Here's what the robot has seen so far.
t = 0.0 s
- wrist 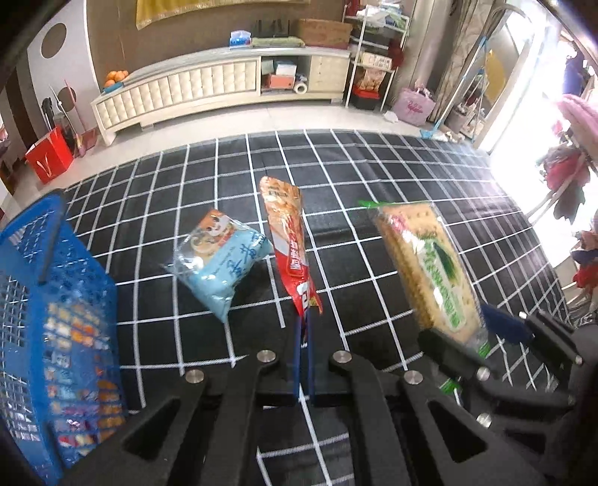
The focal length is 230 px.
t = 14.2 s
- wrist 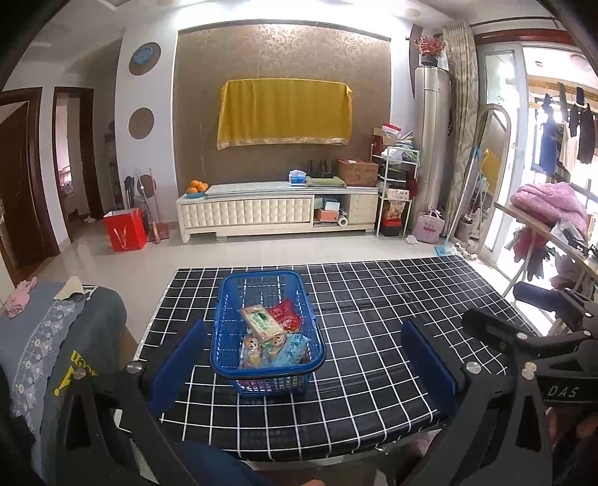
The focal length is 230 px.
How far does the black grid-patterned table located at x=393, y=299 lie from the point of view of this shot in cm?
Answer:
60.1 cm
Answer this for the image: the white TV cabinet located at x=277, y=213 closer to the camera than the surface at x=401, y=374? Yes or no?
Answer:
no
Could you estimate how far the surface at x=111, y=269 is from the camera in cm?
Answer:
134.7 cm
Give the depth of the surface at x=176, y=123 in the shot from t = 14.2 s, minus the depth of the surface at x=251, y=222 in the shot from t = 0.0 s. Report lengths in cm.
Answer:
132.8 cm
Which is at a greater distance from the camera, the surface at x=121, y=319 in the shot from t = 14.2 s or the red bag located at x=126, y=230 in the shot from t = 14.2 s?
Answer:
the red bag located at x=126, y=230 in the shot from t = 14.2 s
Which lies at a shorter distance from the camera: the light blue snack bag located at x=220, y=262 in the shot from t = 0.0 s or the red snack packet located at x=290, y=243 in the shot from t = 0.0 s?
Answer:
the red snack packet
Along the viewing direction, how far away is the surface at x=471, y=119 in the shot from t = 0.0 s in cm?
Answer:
154.8 cm
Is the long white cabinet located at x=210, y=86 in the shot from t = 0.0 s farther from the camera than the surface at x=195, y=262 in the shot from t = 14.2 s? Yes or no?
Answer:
no
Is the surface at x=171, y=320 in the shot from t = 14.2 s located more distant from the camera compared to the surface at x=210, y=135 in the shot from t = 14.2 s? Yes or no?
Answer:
no
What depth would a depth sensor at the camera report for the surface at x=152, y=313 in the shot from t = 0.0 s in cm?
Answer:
18.0 cm
